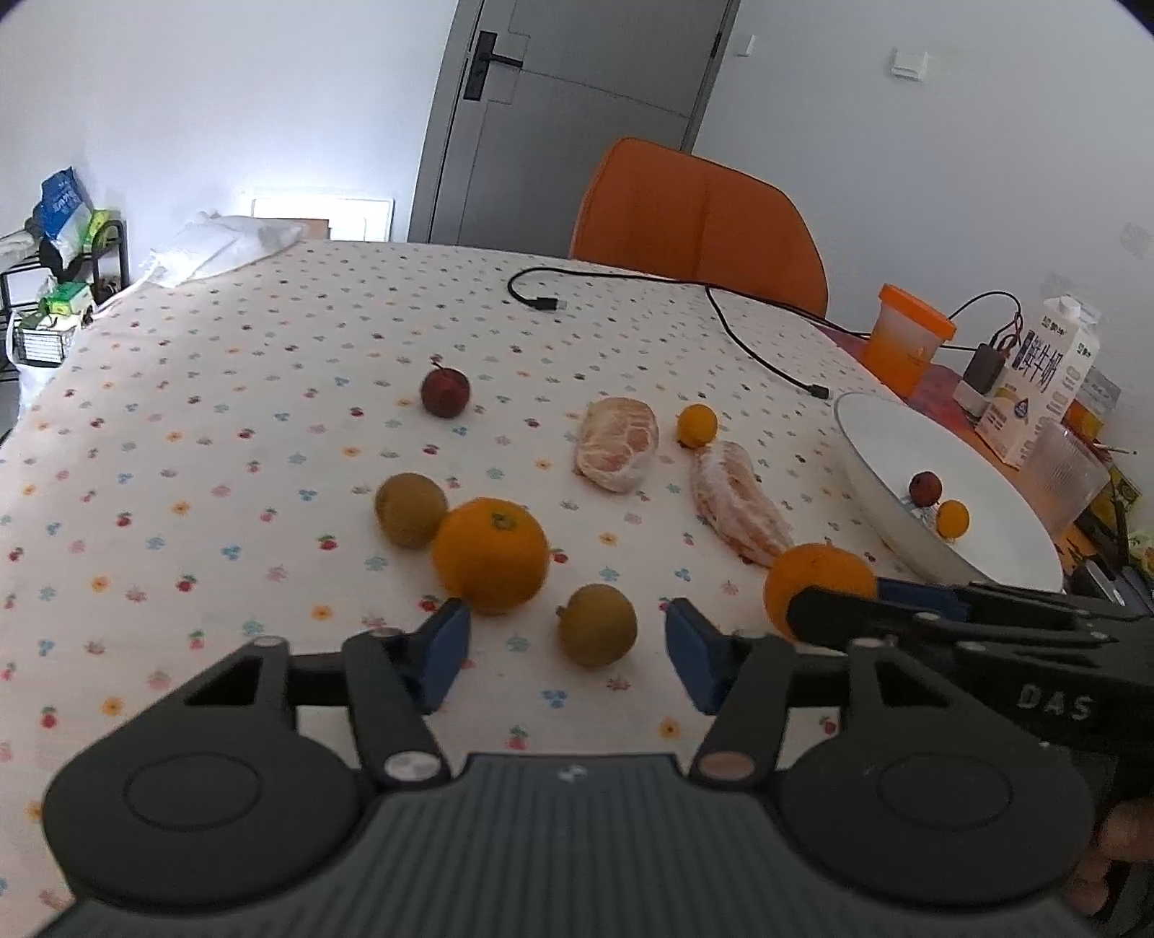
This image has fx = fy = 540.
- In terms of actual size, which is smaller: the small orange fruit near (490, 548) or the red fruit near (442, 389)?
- the red fruit
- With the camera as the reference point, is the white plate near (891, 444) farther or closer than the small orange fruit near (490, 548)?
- farther
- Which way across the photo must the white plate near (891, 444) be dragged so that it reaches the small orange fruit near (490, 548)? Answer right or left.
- left
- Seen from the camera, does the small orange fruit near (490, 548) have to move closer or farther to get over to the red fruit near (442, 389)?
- farther
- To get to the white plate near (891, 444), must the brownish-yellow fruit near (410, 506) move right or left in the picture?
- right
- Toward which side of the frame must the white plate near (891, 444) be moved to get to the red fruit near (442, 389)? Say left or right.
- left
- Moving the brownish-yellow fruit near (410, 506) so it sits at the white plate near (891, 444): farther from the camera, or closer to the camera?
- farther
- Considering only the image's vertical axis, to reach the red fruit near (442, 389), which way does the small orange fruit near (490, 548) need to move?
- up
